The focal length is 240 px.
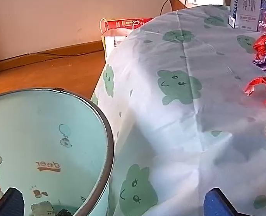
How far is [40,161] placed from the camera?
337 mm

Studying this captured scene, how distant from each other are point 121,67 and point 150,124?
0.450ft

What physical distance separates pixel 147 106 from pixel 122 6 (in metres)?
1.612

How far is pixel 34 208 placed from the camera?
360 millimetres

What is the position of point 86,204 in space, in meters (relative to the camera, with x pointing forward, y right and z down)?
(0.154, -0.032, 0.067)

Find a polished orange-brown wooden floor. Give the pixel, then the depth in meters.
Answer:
(36, 73), 1.587 meters

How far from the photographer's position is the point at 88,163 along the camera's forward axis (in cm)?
29.9

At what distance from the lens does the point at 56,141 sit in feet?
1.032

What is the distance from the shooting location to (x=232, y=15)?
43.6 centimetres

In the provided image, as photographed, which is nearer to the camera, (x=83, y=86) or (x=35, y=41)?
(x=83, y=86)

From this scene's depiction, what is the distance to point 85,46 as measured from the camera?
5.764 feet

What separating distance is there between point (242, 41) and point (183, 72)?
177mm

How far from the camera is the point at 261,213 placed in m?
0.136

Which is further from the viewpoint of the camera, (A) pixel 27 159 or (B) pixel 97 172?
(A) pixel 27 159

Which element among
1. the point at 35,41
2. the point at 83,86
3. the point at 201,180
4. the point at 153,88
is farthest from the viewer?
the point at 35,41

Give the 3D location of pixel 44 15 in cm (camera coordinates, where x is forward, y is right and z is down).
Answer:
(155.0, -62.0, -67.9)

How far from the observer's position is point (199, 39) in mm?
361

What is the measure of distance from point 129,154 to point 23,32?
1665 mm
